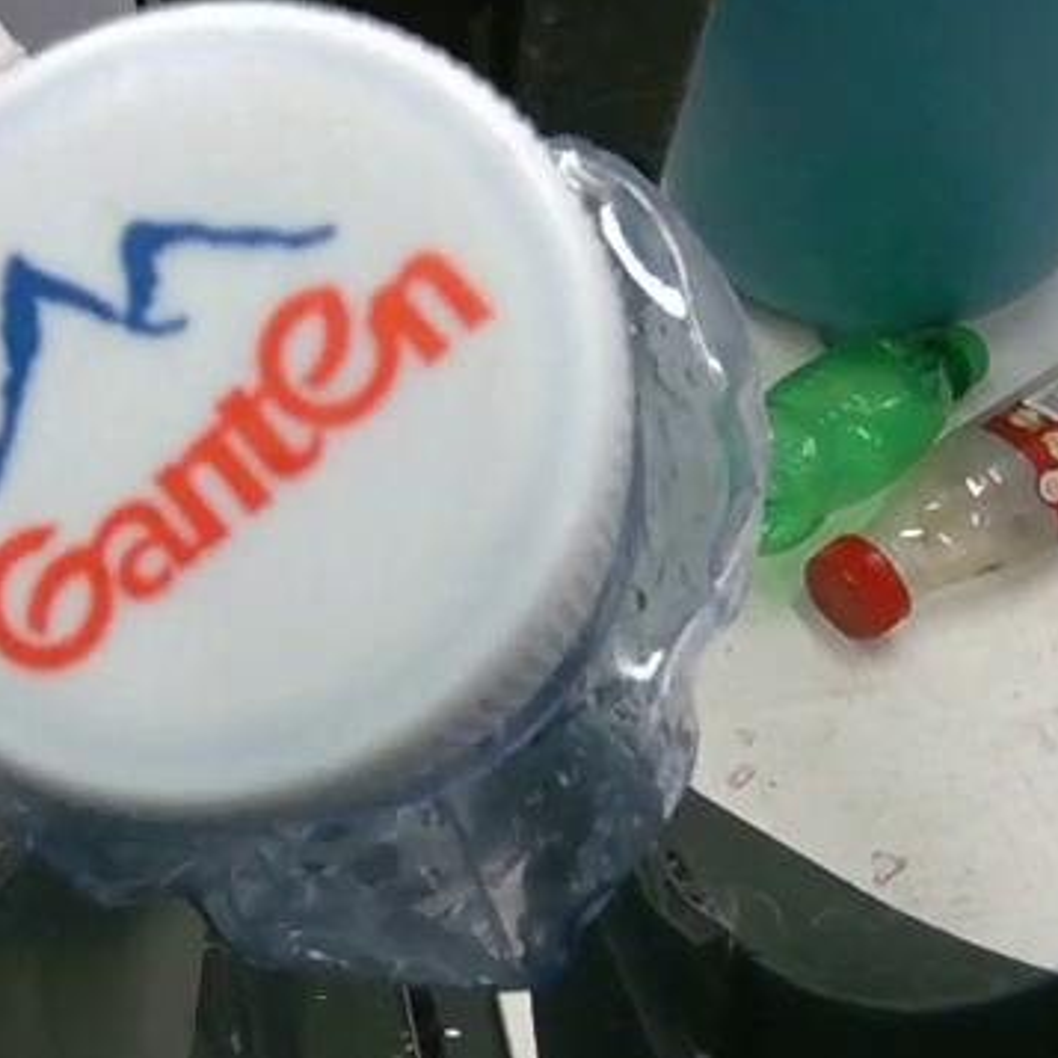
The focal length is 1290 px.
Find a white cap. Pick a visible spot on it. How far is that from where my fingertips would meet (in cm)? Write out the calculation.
Where the fingertips would meet: pixel (361, 713), depth ≈ 14.9 cm
White cap: pixel (226, 371), depth ≈ 6.8 cm
Ahead = object depth − fingertip depth = 6.8 − 14.9 = -8.1 cm
Right of the fingertips ≈ -0.6 cm
Down from the fingertips ≈ -2.8 cm
Total distance = √(ahead² + right² + down²) = √((-8.1)² + (-0.6)² + (-2.8)²) = 8.6 cm
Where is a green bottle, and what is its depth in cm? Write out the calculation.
Position in the image: (863, 401)
Opposite edges: (815, 359), (893, 478)
Span in pixels = √((893 − 815)² + (478 − 359)²) = 142 px
True span ≈ 5.9 cm
Depth = focal length × true span / span in pixels = 1290 × 5.9 / 142 = 53.6 cm
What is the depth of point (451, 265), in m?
0.068
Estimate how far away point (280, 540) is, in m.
0.067
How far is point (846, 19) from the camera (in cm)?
43.9
